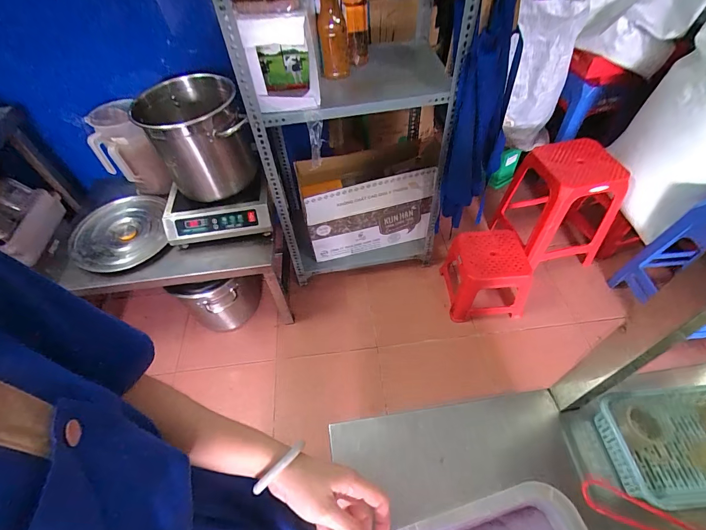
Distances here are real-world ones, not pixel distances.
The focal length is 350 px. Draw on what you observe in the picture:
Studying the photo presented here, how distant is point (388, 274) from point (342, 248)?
280 mm

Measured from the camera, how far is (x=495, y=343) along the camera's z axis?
133.0cm

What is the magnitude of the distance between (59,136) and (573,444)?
1.799 m

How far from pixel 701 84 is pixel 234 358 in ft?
6.017

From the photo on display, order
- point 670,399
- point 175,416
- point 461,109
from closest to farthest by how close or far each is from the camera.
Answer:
point 175,416
point 670,399
point 461,109

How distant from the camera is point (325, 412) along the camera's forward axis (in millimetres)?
1359

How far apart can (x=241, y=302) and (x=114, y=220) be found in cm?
53.9

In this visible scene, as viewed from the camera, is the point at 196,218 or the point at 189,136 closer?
the point at 189,136

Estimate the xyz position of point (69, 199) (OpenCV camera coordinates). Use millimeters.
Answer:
(-1142, -263, 1402)

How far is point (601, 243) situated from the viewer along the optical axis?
4.840 ft

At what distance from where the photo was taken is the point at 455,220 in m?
1.306

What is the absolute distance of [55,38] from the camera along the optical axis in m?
1.215

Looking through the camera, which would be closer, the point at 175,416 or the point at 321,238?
the point at 175,416

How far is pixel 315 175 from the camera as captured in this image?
1.490m

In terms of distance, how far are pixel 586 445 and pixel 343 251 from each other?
1146mm

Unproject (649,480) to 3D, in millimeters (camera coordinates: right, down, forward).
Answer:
(342, 249, 401)

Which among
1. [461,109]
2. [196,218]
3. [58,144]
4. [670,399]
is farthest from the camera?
[58,144]

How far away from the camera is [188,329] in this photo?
145.5 cm

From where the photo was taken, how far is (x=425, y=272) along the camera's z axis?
1570 mm

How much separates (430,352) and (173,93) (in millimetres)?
1274

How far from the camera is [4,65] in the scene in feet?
4.016

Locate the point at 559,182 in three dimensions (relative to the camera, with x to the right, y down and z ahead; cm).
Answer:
(71.9, -28.7, 121.4)
